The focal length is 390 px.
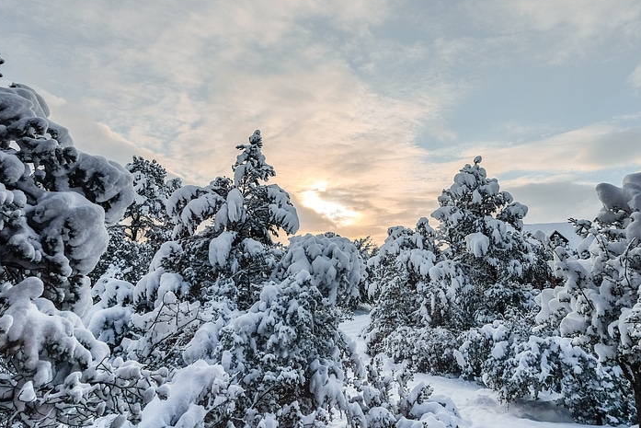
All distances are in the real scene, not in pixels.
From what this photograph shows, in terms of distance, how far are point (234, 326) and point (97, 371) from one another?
12.1ft

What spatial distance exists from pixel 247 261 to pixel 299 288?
2.07 meters

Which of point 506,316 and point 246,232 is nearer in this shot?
point 246,232

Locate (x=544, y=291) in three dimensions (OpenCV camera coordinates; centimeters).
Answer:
(320, 109, 552)

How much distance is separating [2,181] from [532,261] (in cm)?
1601

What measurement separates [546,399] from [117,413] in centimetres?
1029

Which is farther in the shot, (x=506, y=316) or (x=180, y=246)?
(x=506, y=316)

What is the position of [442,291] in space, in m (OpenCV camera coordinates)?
(4.40, 2.73, 14.09)

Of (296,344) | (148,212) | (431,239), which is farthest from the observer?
(148,212)

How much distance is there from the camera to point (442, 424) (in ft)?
26.5

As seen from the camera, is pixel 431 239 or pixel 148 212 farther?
pixel 148 212

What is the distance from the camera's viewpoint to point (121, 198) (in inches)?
157

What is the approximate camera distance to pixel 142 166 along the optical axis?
76.3ft

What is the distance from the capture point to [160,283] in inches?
332

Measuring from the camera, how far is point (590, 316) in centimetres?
456

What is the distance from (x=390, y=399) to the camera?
29.9ft

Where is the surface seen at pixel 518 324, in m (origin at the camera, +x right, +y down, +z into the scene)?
(5.83, 3.21, 11.53)

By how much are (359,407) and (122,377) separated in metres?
5.25

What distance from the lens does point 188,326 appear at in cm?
782

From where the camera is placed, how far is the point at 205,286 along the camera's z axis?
892 centimetres

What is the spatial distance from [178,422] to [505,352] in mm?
7978

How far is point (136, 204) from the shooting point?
859 inches

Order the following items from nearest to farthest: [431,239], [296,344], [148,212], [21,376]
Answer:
[21,376], [296,344], [431,239], [148,212]
